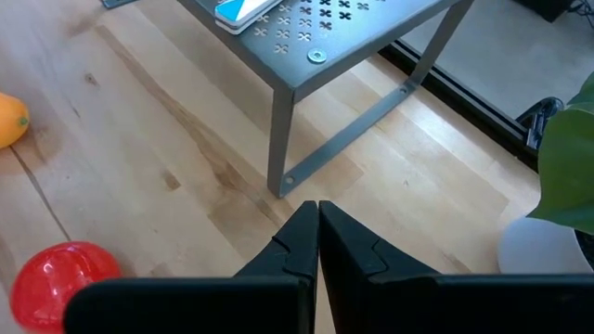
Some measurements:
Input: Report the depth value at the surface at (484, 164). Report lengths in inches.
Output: 11.9 in
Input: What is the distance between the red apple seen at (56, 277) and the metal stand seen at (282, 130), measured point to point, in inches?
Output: 6.2 in
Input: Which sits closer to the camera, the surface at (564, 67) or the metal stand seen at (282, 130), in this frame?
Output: the metal stand seen at (282, 130)
